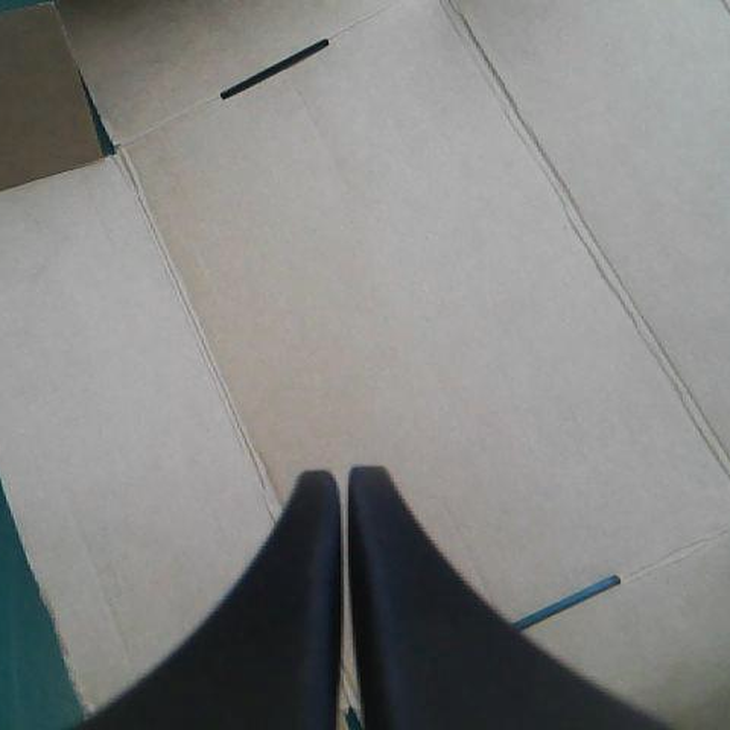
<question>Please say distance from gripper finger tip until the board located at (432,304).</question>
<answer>About 23.0 centimeters.</answer>
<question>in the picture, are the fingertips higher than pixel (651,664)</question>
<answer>Yes.</answer>
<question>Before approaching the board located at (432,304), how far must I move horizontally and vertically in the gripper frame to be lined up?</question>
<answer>Right: 4.5 centimeters and down: 4.0 centimeters.</answer>
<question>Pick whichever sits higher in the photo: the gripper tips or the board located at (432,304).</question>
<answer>The board located at (432,304).</answer>
